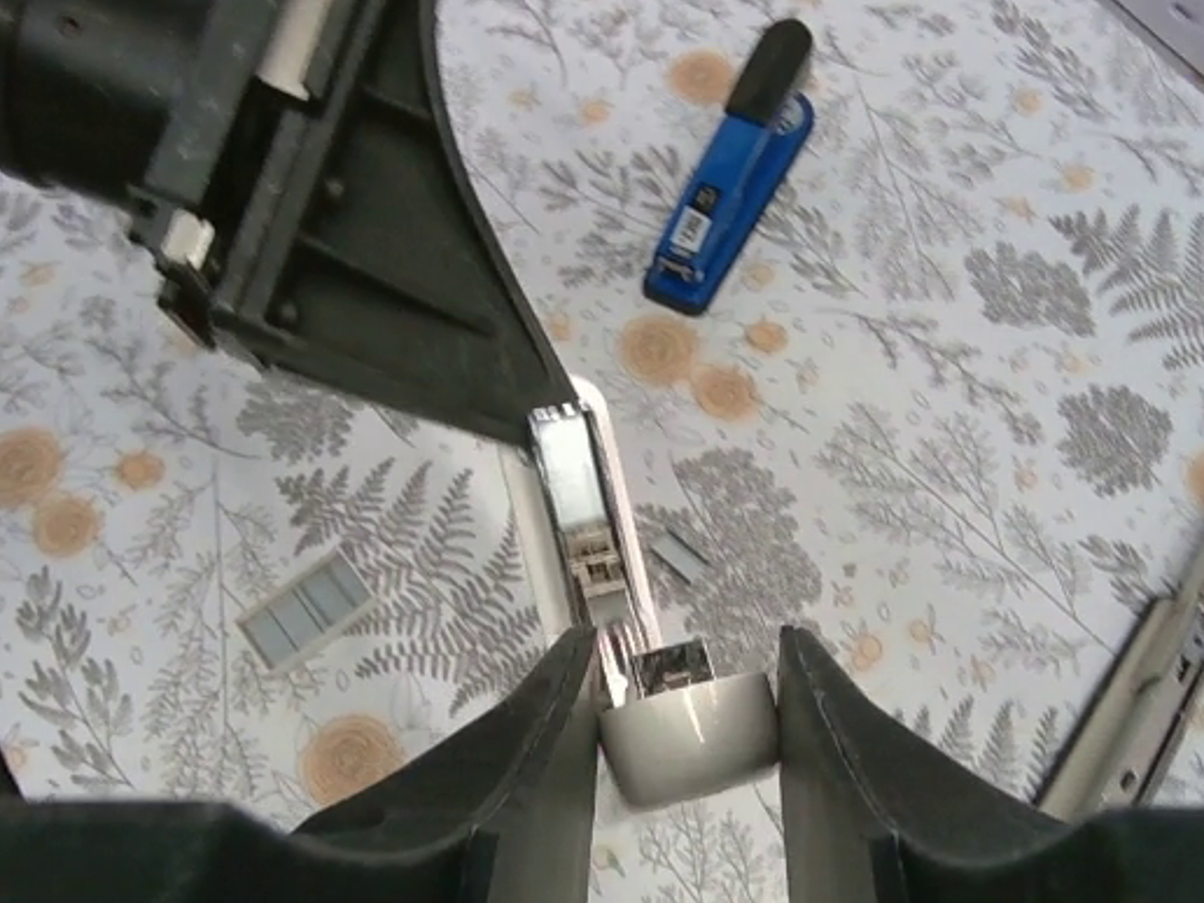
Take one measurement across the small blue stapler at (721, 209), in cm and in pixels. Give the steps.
Physical size ≈ 15.1 cm
Opposite edges: (672, 309), (808, 36)
Size in pixels = √((808 − 672)² + (309 − 36)²) = 305 px
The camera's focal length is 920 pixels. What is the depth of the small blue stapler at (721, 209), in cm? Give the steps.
Distance from the camera = focal length × physical size / size in pixels = 920 × 15.1 / 305 = 45.5 cm
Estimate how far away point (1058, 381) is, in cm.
46.2
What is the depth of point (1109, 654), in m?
0.413
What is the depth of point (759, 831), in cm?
38.0
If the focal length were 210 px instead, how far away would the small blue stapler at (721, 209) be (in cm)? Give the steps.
Distance from the camera = focal length × physical size / size in pixels = 210 × 15.1 / 305 = 10.4 cm
